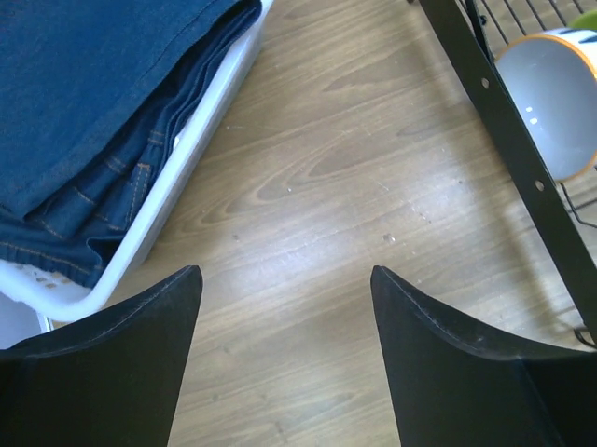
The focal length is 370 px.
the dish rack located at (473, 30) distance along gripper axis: 23.1 cm
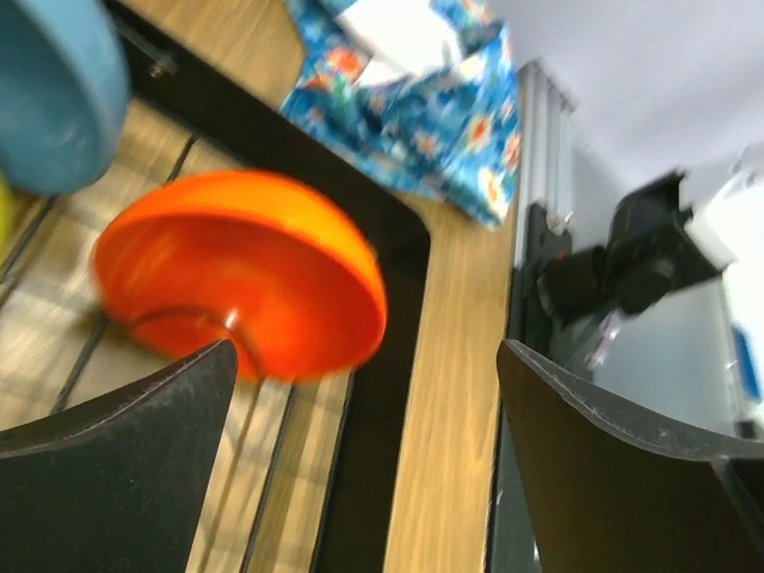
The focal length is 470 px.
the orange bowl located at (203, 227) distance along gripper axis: 4.0 cm
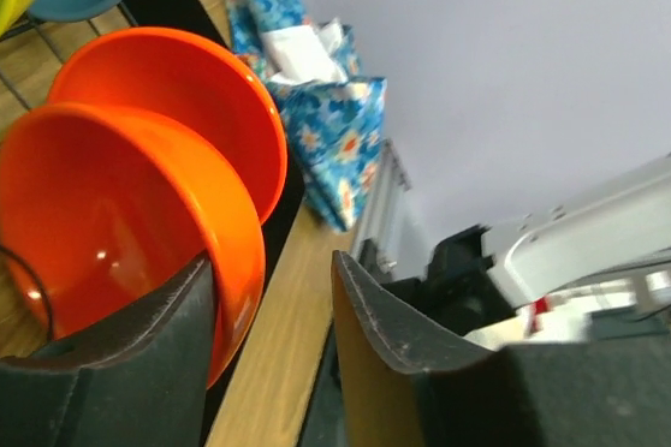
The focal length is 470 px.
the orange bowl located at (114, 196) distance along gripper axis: 4.0 cm
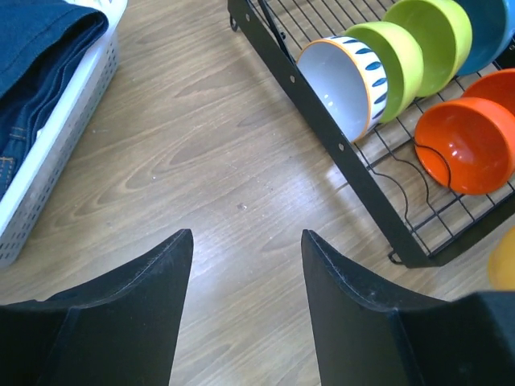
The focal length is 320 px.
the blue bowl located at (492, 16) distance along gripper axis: 29.9 cm
